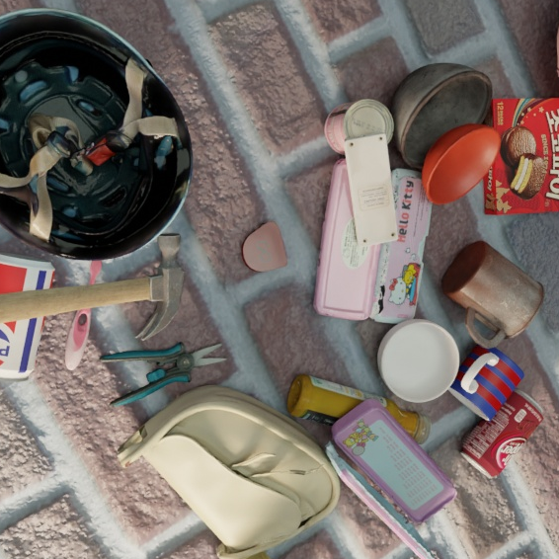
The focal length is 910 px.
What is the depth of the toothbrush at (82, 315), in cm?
104.7
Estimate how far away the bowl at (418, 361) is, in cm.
116.8
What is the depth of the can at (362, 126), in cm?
111.7
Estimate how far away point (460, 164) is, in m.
1.13
